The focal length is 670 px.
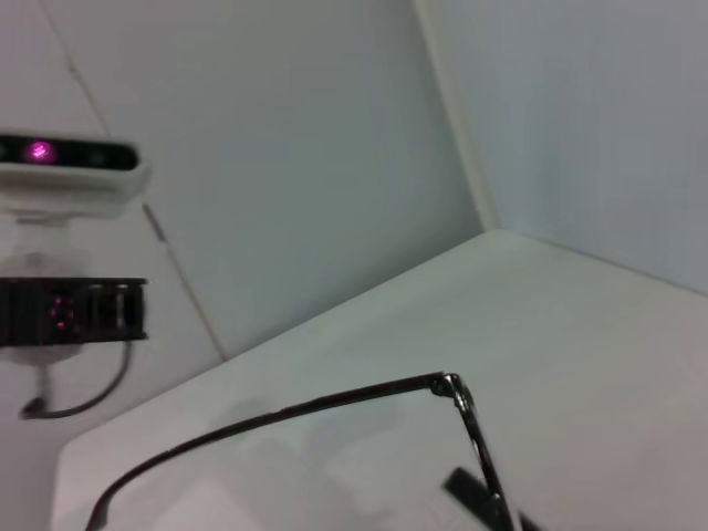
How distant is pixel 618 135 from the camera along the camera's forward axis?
0.600 metres

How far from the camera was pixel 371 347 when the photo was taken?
0.712m

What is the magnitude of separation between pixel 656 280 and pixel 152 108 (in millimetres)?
515

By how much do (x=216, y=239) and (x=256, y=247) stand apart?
47 millimetres

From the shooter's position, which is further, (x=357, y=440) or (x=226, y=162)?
(x=226, y=162)

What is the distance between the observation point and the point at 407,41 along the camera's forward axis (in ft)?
2.479

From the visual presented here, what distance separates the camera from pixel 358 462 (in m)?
0.548

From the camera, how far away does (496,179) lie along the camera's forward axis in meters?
0.834

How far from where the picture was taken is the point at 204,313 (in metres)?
0.776

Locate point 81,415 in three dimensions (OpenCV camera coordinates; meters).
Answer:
(-0.315, 0.166, 0.760)

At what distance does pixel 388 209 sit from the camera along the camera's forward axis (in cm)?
82.1

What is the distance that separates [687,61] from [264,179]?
0.429 meters

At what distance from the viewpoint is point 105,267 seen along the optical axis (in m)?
0.715

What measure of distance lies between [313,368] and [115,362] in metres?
0.228

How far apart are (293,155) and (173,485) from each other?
1.189 ft

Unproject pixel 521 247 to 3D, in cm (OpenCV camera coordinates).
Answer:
(19.0, -2.5, 79.6)

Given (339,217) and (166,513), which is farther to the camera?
(339,217)

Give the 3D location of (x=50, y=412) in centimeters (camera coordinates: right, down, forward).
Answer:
(-34.3, 15.9, 74.6)

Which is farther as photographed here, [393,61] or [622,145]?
[393,61]

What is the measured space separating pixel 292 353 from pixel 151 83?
322mm

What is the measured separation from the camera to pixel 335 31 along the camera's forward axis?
28.30 inches
